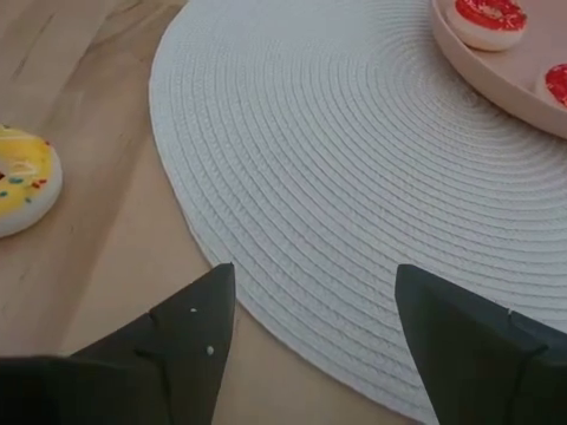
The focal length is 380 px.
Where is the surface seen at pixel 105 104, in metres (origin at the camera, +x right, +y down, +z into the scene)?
(-0.088, -0.054, 0.191)

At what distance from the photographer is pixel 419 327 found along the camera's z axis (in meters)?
0.092

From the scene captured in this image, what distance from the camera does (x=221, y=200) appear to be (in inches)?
6.45

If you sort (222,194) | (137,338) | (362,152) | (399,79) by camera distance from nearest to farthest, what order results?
(137,338) → (222,194) → (362,152) → (399,79)

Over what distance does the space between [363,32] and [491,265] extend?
0.171 meters

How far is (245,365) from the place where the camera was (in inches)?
5.13

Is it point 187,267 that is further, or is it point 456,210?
point 456,210

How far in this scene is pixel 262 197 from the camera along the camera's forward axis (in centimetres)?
16.7

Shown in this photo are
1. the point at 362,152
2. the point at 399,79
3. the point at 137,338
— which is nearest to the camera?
the point at 137,338

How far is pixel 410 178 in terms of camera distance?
0.185 m

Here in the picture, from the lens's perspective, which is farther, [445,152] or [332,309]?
[445,152]

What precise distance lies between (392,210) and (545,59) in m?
0.177

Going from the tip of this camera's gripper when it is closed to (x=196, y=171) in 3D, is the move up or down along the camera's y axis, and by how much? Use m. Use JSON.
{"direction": "up", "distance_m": 0.038}

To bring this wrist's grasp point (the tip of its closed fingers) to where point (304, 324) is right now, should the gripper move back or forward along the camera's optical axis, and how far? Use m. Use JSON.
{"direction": "forward", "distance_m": 0.029}

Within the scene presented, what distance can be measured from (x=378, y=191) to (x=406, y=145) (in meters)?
0.037

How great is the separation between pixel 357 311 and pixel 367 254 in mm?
26

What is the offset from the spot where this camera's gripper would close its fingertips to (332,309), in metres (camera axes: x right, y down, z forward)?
(0.007, 0.017, 0.033)

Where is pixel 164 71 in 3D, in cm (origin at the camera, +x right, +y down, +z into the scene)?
(-6.3, -7.5, 20.5)

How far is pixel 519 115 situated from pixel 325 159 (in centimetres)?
11.1

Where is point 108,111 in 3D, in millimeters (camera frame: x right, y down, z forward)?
(-86, -49, 189)

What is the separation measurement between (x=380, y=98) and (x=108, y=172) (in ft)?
0.485

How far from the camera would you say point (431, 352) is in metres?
0.087

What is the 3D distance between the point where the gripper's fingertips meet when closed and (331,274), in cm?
4.3

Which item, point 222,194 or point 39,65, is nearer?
point 222,194

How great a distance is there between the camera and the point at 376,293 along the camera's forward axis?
5.85 inches

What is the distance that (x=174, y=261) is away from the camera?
0.150 metres

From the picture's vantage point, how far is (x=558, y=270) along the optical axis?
16.6cm
